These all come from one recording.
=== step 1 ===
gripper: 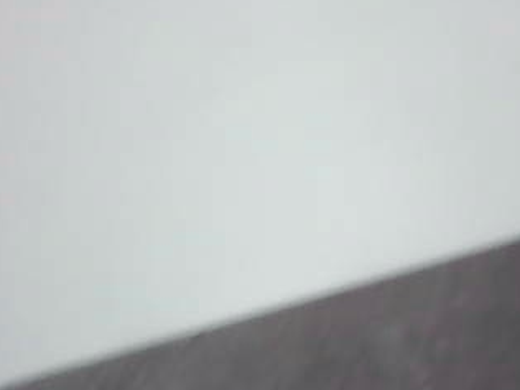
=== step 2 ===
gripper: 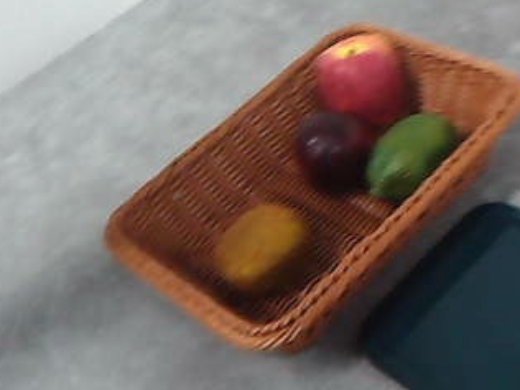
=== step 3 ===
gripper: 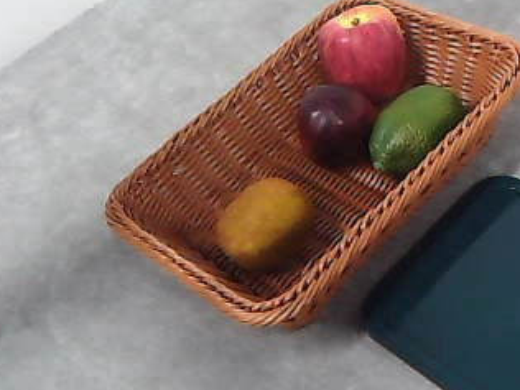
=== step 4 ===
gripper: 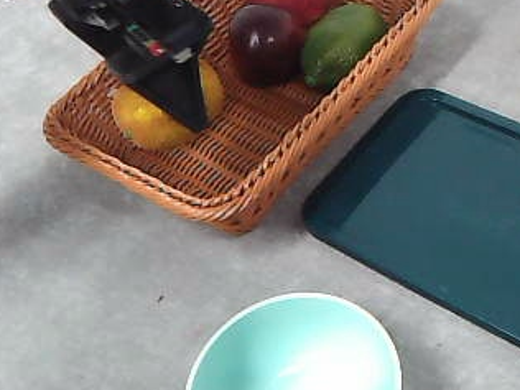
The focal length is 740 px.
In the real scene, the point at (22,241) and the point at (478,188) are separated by 345 millimeters, point to point.
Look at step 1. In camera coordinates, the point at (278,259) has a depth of 843 millimeters.
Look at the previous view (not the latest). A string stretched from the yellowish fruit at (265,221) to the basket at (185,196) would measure 103 millimeters.
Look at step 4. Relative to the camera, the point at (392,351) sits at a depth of 405 millimeters.
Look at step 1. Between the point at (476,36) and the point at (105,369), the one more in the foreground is the point at (476,36).
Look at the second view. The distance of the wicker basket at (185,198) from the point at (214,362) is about 136 millimeters.
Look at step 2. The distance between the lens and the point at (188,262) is 583 millimeters.
